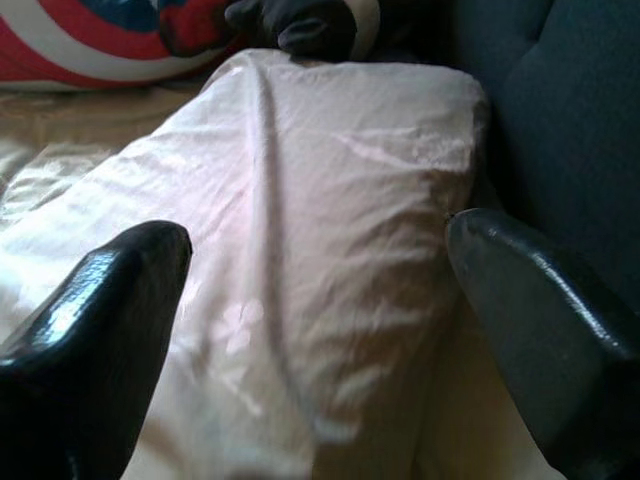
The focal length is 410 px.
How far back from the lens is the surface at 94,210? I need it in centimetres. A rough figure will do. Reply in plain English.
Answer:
Looking through the camera, the surface at 94,210 is about 32 centimetres away.
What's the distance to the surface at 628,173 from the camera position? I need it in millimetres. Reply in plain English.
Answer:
Seen from the camera, the surface at 628,173 lies at a depth of 295 millimetres.
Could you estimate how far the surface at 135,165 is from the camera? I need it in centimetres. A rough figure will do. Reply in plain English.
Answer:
From the viewpoint of this photo, the surface at 135,165 is 37 centimetres away.
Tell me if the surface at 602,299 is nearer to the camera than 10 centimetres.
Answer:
yep
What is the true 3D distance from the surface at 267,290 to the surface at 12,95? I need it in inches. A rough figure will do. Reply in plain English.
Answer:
The Euclidean distance from the surface at 267,290 to the surface at 12,95 measures 25 inches.
